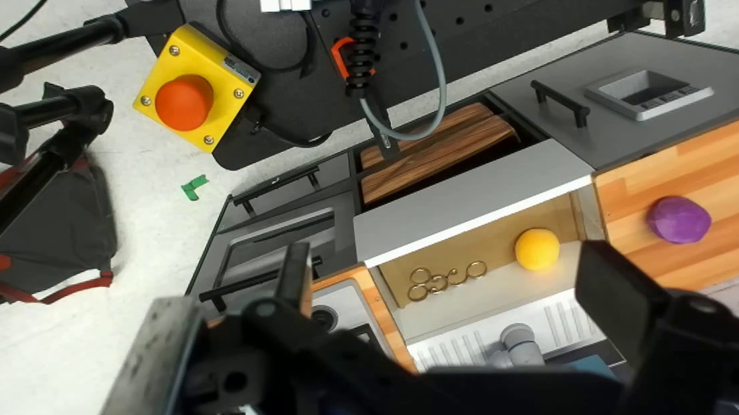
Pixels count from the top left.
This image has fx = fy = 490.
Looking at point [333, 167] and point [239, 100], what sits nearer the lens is point [239, 100].
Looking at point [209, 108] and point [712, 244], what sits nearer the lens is point [209, 108].
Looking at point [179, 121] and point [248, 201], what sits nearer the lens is point [179, 121].
